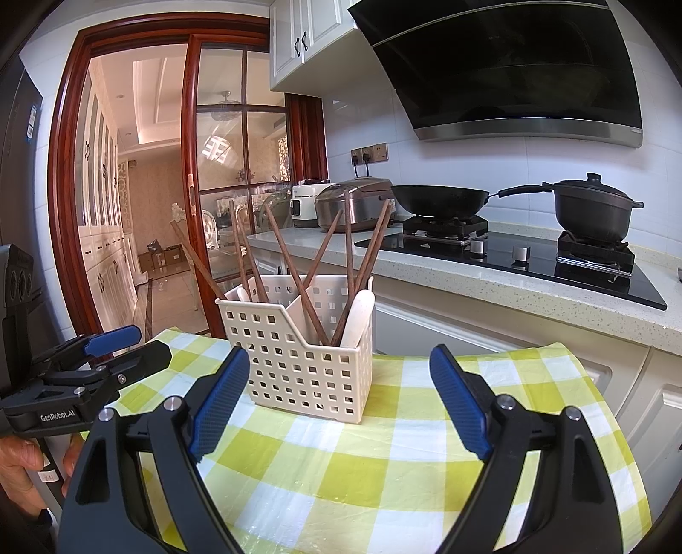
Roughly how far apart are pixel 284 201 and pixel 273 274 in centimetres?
66.1

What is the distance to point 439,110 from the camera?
75.5 cm

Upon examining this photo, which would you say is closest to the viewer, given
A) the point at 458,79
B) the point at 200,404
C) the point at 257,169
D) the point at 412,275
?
the point at 200,404

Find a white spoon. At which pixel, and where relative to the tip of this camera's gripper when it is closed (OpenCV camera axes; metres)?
[358,315], offset (0.014, -0.008, 0.084)

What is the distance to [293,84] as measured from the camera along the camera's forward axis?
3.676 feet

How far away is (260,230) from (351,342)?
1.409 meters

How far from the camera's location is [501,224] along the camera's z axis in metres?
0.824

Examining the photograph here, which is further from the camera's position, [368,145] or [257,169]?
[257,169]

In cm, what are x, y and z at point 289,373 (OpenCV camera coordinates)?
(-5.2, 9.5, 25.4)

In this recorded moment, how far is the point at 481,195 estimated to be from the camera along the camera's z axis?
23.86 inches

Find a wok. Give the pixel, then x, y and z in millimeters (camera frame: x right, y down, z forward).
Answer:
(439, 200), at (260, -209, 628)

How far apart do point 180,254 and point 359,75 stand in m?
5.233

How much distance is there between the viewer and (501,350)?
1.363 ft

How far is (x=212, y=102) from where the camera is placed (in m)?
1.091

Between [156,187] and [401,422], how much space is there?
5879mm

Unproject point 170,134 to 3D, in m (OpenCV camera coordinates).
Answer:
(-2.979, -2.581, 3.374)

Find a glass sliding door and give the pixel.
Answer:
(239, 183)

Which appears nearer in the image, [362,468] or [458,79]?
[362,468]

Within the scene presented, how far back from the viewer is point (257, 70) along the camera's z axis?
118.4cm

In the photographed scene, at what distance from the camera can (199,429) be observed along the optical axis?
0.064 meters
